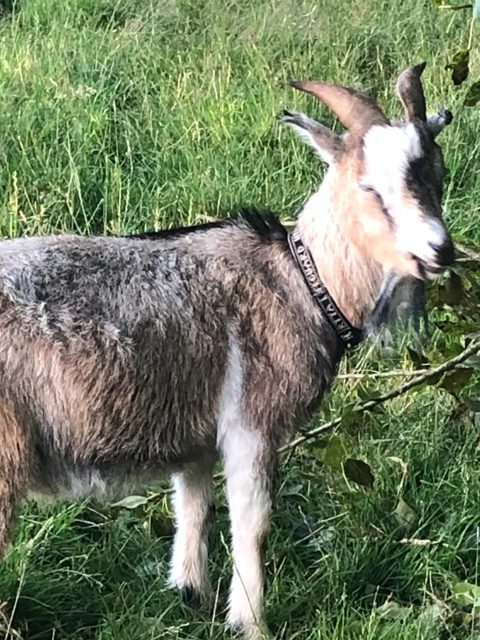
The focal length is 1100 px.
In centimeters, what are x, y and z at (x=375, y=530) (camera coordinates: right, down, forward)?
(43, 66, 341)

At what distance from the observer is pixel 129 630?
3057 millimetres

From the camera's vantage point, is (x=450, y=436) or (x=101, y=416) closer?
(x=101, y=416)

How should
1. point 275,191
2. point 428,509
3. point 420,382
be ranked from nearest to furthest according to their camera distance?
point 420,382, point 428,509, point 275,191

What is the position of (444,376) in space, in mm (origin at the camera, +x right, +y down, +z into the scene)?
(573, 159, 3078)

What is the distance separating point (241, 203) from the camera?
4.73 meters

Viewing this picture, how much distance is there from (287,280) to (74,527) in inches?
42.0

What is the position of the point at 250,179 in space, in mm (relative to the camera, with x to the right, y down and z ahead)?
(44, -599, 4838)

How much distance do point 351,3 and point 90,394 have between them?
12.8ft

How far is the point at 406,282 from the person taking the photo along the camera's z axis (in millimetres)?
3375

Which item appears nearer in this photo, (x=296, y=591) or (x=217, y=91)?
(x=296, y=591)

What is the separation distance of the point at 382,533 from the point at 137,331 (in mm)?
1023

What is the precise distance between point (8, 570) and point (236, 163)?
2.32 m

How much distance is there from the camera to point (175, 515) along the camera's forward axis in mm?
3604

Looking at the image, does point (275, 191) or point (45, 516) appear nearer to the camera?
point (45, 516)

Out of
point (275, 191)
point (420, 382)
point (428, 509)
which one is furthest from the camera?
point (275, 191)

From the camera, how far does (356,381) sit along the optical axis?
12.4 feet

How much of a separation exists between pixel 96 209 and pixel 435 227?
219 centimetres

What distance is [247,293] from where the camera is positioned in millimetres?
3298

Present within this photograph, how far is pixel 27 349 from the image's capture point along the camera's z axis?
2950mm

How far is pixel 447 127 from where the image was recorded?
5134mm

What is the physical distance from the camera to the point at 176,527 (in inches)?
139

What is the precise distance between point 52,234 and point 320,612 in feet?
6.59
